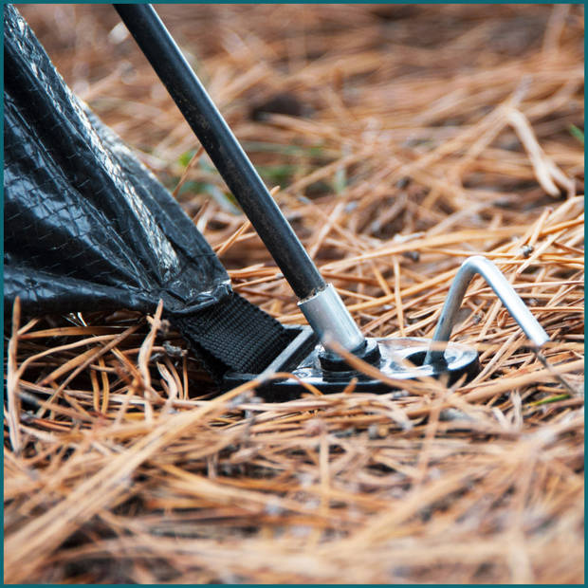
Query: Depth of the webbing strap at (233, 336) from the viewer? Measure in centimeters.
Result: Along the camera's viewing axis, the webbing strap at (233, 336) is 41.2 centimeters out.
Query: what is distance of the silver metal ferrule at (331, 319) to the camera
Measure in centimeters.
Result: Relative to the camera, the silver metal ferrule at (331, 319) sits at a depth of 39.4 centimeters.
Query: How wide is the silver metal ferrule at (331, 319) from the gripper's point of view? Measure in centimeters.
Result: Measured across, the silver metal ferrule at (331, 319) comes to 1.4 centimeters.
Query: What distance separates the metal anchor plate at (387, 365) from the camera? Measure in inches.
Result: The range from the camera to the metal anchor plate at (387, 365) is 15.5 inches.
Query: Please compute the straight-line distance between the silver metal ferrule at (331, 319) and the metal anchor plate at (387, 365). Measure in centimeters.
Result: The Euclidean distance from the silver metal ferrule at (331, 319) to the metal anchor plate at (387, 365) measures 2.6 centimeters.
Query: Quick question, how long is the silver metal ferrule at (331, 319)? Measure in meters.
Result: The physical length of the silver metal ferrule at (331, 319) comes to roughly 0.025 meters.
